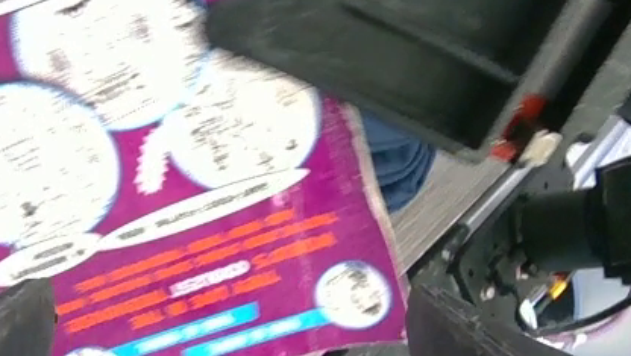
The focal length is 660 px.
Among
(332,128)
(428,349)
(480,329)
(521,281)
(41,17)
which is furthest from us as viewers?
(521,281)

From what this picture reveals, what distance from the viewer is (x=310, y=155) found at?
0.19 m

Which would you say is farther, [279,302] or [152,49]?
[279,302]

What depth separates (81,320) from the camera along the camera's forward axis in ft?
0.65

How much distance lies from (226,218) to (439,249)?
32.5 cm

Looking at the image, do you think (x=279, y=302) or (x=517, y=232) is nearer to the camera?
(x=279, y=302)

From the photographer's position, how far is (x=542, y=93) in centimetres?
17.9

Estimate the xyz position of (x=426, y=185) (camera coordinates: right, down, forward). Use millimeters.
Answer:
(80, 6, 494)

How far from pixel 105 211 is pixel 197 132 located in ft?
0.12

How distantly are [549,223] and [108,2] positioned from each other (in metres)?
0.43

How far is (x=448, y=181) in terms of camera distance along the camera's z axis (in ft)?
1.69

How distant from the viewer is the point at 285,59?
0.17 metres

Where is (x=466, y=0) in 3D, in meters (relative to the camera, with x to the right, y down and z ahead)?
(0.038, -0.045, 0.174)

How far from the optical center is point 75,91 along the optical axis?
17.5 cm

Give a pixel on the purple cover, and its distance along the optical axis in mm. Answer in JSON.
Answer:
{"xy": [129, 120], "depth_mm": 180}

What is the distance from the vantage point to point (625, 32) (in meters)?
0.17

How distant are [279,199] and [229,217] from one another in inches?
0.62

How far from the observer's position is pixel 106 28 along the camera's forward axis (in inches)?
6.75
